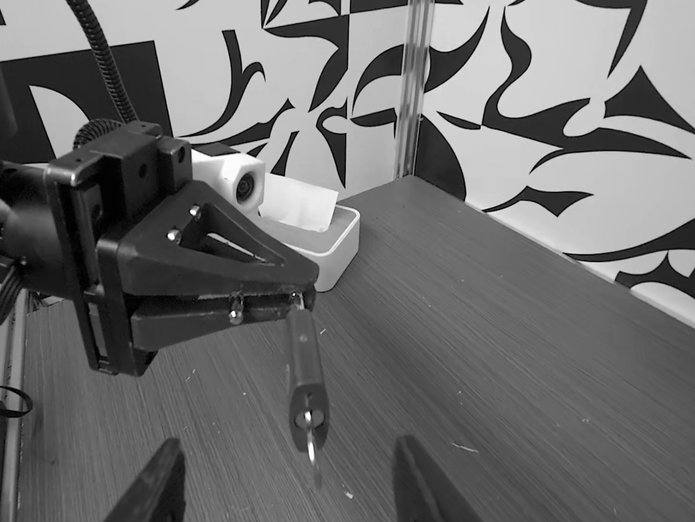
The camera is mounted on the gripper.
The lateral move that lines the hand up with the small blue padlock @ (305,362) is 0.6 cm to the right.
